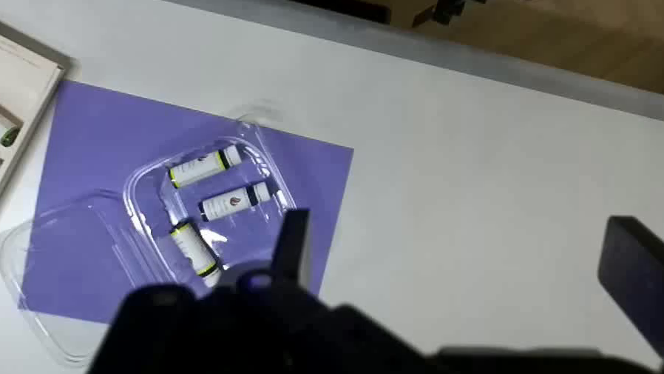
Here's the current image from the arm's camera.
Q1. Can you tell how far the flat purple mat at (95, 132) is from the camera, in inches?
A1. about 23.9in

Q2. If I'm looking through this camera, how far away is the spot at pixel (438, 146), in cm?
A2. about 65.9cm

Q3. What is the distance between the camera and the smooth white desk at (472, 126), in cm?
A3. about 66.1cm

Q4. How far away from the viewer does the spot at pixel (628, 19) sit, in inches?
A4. about 58.4in

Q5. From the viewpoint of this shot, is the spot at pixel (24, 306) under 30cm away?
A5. no

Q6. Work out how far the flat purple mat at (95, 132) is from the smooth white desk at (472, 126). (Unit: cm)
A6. about 43.8cm

